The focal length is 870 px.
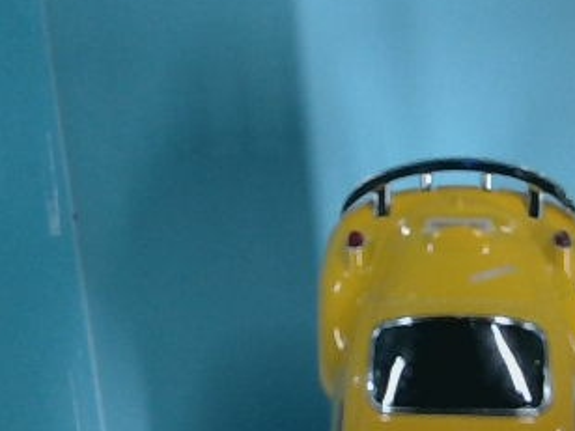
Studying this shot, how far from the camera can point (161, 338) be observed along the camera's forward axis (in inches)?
8.71

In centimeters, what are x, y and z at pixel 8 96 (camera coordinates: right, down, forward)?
(-6.0, -2.6, 19.7)

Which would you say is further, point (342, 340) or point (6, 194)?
point (6, 194)

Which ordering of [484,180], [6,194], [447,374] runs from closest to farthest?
1. [447,374]
2. [484,180]
3. [6,194]

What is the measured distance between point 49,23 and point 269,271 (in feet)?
0.257

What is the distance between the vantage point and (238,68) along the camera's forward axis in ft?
0.682

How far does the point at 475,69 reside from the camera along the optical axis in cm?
19.9

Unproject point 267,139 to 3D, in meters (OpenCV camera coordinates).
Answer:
(-0.005, -0.018, 0.210)

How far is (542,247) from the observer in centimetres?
14.5

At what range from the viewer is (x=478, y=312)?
13.4cm

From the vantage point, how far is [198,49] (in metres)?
0.208

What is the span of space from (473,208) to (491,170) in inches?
0.60

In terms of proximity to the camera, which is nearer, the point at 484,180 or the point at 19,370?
the point at 484,180

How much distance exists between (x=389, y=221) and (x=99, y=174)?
0.092 m

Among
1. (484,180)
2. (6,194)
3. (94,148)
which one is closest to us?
(484,180)

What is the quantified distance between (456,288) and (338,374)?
2.7cm

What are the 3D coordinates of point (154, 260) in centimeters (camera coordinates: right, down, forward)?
(-3.2, 1.1, 21.8)

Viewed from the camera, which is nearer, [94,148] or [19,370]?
[19,370]

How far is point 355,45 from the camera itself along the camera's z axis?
203 millimetres

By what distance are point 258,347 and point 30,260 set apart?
0.187 ft

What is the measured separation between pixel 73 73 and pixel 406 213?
101mm

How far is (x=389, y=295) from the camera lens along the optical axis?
0.457ft

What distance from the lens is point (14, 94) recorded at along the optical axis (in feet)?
0.654
